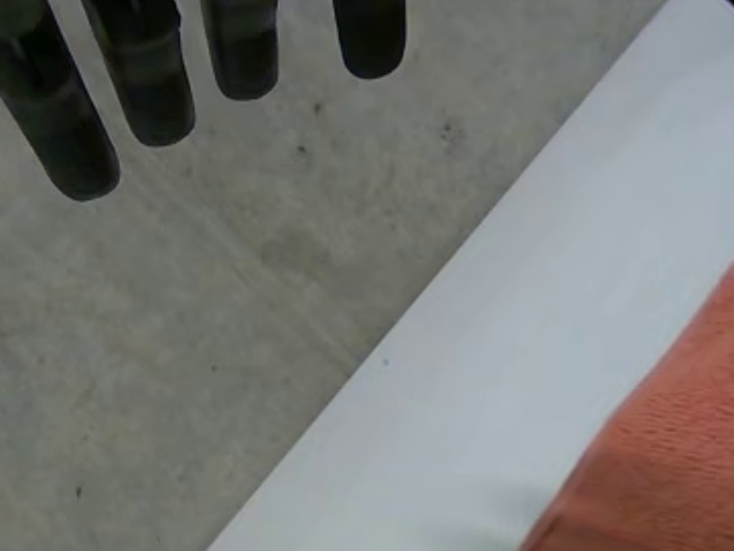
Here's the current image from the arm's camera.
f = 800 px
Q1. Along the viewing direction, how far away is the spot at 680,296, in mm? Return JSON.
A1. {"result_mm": 329}

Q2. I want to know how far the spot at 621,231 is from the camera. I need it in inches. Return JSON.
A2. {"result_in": 17.1}

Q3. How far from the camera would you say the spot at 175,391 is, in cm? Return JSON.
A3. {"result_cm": 59.6}

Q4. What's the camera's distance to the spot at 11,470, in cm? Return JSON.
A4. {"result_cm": 54.8}

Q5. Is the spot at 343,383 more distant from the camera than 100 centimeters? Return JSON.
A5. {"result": false}

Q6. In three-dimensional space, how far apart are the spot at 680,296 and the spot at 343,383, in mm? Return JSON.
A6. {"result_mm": 359}

